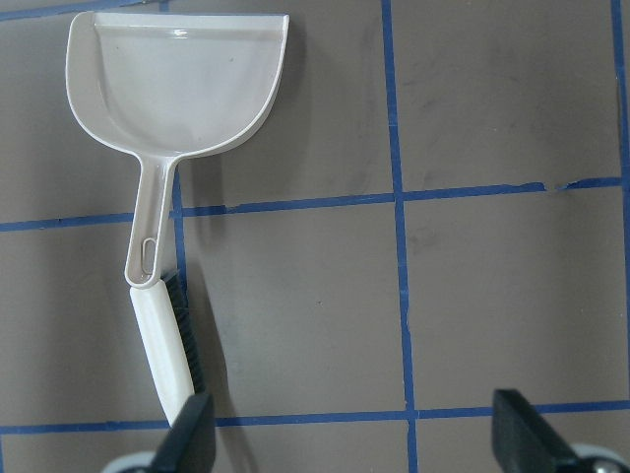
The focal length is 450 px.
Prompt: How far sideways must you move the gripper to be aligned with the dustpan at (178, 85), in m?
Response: Left: 0.166 metres.

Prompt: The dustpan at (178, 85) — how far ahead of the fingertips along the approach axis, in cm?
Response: Approximately 36.0 centimetres.

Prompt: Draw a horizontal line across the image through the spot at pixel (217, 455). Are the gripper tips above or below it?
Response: Above.

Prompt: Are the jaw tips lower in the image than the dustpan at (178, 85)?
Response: Yes.

